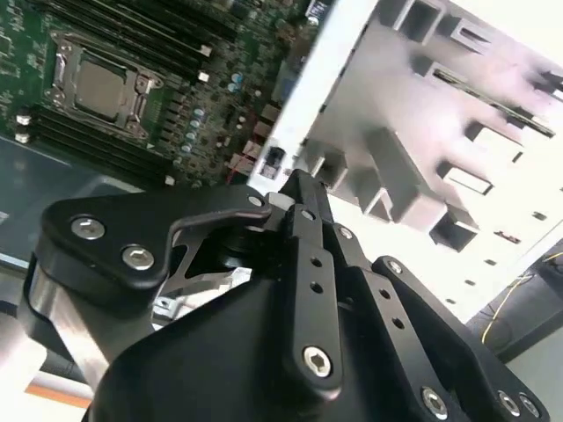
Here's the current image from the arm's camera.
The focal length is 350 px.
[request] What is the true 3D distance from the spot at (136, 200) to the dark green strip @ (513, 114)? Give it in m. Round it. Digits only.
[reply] 0.36
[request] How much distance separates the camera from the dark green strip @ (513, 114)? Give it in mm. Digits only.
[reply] 328
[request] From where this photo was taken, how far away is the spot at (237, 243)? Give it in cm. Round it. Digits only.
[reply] 11
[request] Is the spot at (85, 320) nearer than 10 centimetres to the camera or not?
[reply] Yes.
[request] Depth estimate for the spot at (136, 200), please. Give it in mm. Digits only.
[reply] 91
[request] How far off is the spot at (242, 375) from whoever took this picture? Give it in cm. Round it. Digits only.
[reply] 6
